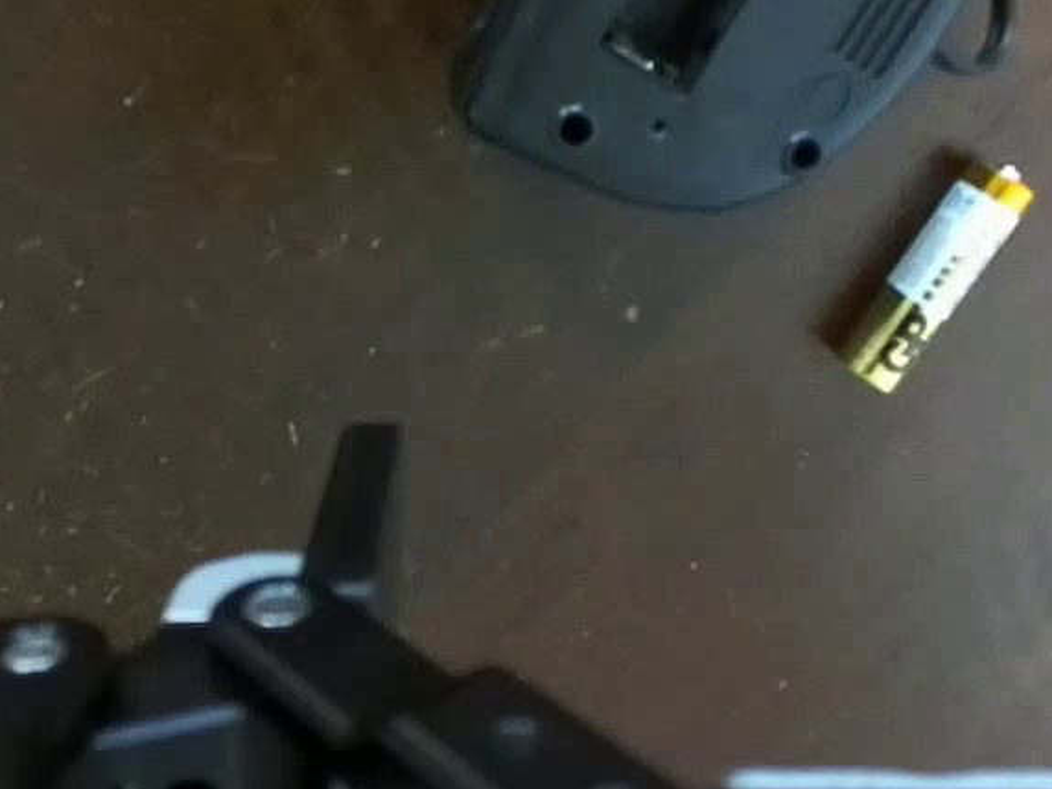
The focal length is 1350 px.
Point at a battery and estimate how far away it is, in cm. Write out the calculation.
Location: (938, 279)
Endpoints: (862, 378), (1009, 166)
Size in the image = sqrt((1009 - 862)^2 + (378 - 166)^2) = 258 px
Actual size ≈ 5.0 cm
Depth = focal length * actual size / size in the image = 1350 * 5.0 / 258 = 26.2 cm
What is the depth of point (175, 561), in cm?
26.9
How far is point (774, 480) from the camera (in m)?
0.29
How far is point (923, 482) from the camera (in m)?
0.29
